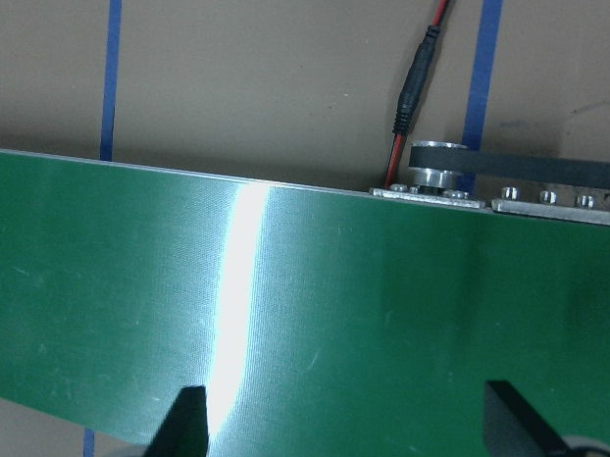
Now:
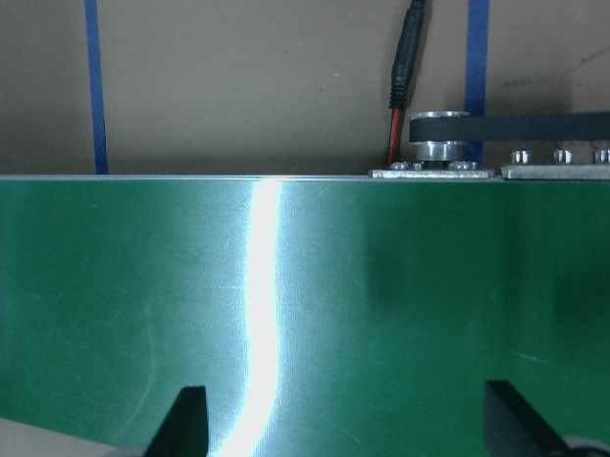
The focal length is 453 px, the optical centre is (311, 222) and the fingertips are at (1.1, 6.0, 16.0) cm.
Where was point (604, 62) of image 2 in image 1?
[593, 115]
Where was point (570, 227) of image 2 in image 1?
[548, 261]
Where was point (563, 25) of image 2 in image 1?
[560, 78]
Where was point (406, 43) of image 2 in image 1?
[415, 75]
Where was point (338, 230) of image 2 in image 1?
[332, 240]
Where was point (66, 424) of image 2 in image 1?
[57, 407]
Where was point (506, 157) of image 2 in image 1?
[497, 191]
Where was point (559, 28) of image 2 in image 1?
[556, 80]
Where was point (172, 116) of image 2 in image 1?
[182, 113]
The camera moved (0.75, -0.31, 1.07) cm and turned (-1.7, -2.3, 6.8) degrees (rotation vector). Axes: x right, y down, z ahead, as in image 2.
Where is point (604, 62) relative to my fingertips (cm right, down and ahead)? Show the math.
In image 1: (593, 115)
Lens distortion: small
Corrected for the turn = (593, 115) rotated by (1.7, 2.3, -6.8) degrees = (605, 63)
Shift in x = 605 − 604 = 1 px, too small to triangulate
Depth ≈ 21.0 cm
Right of the camera = (x − centre x) × depth ÷ focal length = (604 − 311) × 21.0 ÷ 453 = 13.6 cm
Down from the camera = (y − centre y) × depth ÷ focal length = (62 − 222) × 21.0 ÷ 453 = -7.4 cm
From the fingertips = (right, down, depth) − fingertips = (13.6, -7.4, 21.0) − (1.1, 6.0, 16.0) = (12.5, -13.4, 5.0) cm
If I closed now, would that point be between the fingertips? no
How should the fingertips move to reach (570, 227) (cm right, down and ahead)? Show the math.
In image 1: (548, 261)
Lens distortion: small
Corrected for the turn = (548, 261) rotated by (1.7, 2.3, -6.8) degrees = (574, 218)
Shift in y = 218 − 227 = -9 px, too small to triangulate
Depth ≈ 16.7 cm
Right of the camera = (x − centre x) × depth ÷ focal length = (570 − 311) × 16.7 ÷ 453 = 9.5 cm
Down from the camera = (y − centre y) × depth ÷ focal length = (227 − 222) × 16.7 ÷ 453 = 0.2 cm
From the fingertips = (right, down, depth) − fingertips = (9.5, 0.2, 16.7) − (1.1, 6.0, 16.0) = (8.4, -5.8, 0.7) cm
If I closed now, would that point be between the fingertips? no
